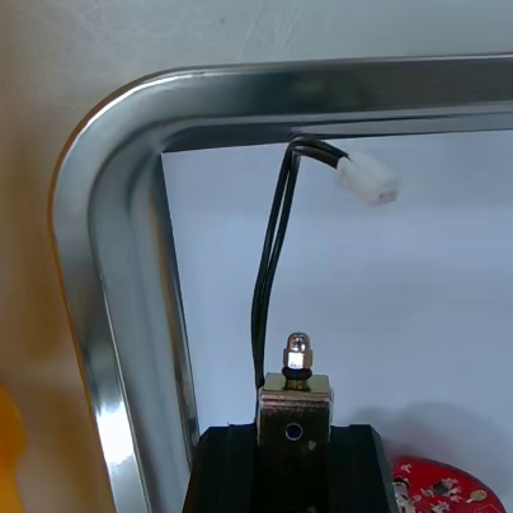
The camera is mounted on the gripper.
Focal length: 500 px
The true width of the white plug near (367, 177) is 0.012 meters.
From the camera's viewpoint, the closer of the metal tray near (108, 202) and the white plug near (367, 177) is the metal tray.
